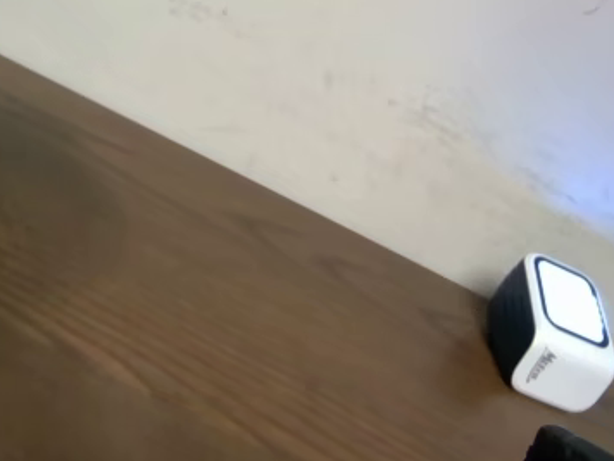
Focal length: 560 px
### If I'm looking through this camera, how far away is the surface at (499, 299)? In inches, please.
Around 22.5 in.

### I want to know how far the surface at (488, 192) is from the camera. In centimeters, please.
Around 59.6 cm.

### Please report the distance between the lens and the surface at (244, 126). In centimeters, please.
Around 58.8 cm.

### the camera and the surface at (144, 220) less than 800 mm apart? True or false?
True.

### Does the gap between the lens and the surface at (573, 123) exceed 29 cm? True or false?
True.

